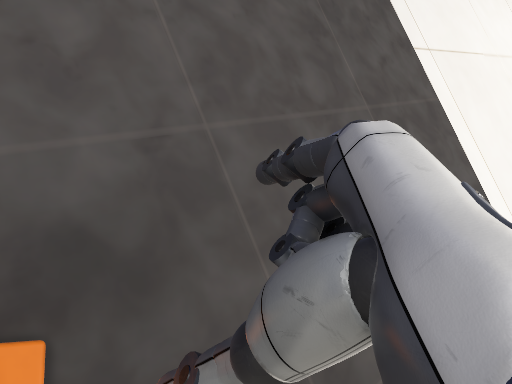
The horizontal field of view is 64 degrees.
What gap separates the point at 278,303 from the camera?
0.105m

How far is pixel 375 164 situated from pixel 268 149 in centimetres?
25.3

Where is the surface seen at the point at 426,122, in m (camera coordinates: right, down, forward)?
(0.246, -0.100, 0.585)

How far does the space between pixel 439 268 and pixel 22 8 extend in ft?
0.984

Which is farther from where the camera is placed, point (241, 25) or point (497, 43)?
point (497, 43)

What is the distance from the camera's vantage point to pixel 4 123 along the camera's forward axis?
23.5 cm

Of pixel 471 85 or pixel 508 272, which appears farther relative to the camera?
pixel 471 85

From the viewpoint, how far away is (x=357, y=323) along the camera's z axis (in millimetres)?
95

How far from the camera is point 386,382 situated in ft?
0.275

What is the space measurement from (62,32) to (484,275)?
0.975 feet

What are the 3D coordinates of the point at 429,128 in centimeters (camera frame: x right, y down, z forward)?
(25.0, -9.1, 58.4)

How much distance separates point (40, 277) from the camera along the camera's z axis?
0.219m

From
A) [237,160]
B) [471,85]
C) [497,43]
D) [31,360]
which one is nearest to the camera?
[31,360]

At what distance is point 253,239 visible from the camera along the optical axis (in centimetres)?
31.6

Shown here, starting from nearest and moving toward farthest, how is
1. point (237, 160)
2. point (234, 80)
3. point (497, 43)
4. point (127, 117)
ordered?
point (127, 117) < point (237, 160) < point (234, 80) < point (497, 43)

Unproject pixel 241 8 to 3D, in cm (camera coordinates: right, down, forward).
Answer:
(-1.5, -18.7, 41.3)

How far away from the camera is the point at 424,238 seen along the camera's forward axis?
0.277ft

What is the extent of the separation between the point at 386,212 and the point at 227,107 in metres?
0.270

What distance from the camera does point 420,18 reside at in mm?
749

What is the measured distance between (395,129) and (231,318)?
7.69 inches

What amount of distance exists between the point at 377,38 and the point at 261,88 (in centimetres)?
28.8

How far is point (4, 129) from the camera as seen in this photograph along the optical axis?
0.234 meters

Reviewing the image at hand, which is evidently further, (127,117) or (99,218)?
(127,117)
